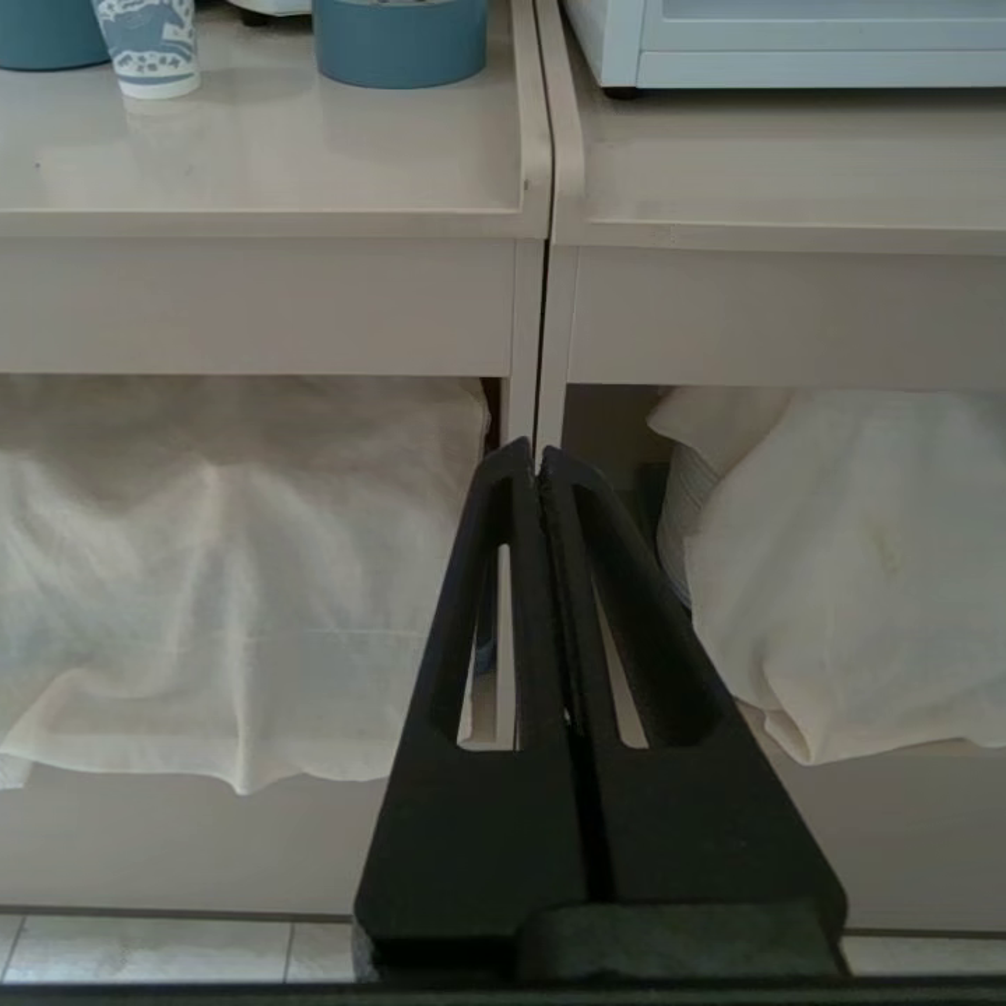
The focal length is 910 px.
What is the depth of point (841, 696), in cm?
77.8
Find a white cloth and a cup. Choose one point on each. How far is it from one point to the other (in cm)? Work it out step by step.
White cloth: pixel (975, 553), depth ≈ 72.5 cm
Cup: pixel (137, 44), depth ≈ 55.4 cm
Gap in the image plane ≈ 68.8 cm
Depth gap = 72.5 - 55.4 = 17.1 cm
Straight-line distance = √(gap in the image plane² + depth gap²) = √(68.8² + 17.1²) = 70.9 cm
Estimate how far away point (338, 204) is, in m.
0.46
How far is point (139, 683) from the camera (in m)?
0.80
